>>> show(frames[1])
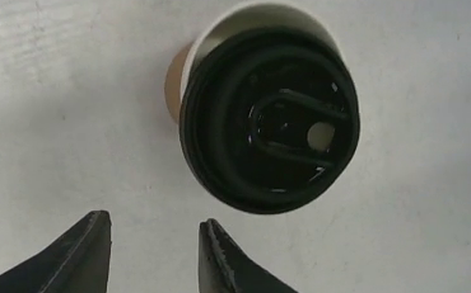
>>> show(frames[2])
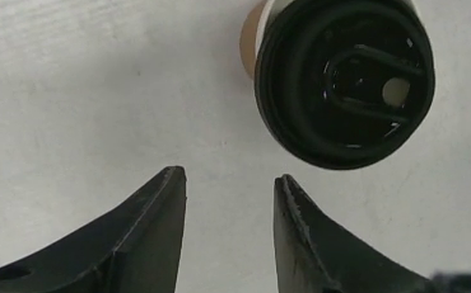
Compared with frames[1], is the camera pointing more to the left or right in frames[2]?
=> Left
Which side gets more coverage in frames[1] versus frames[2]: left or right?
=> Right
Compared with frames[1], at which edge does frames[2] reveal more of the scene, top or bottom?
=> Bottom
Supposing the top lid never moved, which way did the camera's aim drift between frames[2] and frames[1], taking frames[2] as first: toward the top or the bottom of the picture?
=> The top
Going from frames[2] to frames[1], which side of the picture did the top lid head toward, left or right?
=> Left
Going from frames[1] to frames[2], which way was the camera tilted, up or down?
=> Down
